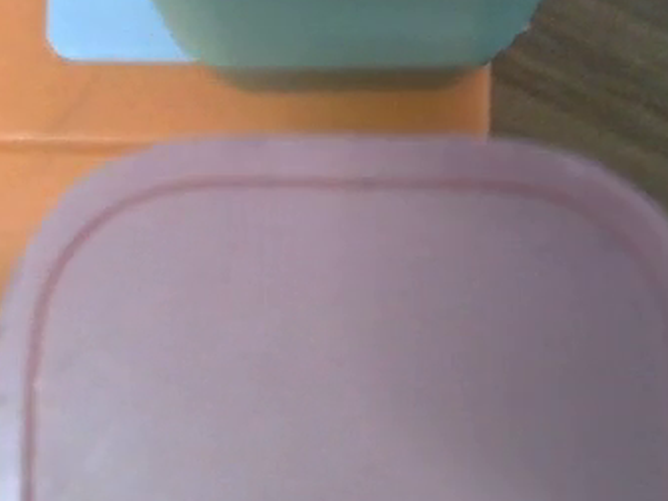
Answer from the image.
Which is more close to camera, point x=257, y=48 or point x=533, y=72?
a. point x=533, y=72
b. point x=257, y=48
b

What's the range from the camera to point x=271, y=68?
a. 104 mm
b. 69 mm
b

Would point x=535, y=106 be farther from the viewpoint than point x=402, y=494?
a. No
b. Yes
b

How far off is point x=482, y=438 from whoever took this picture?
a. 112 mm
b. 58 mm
b

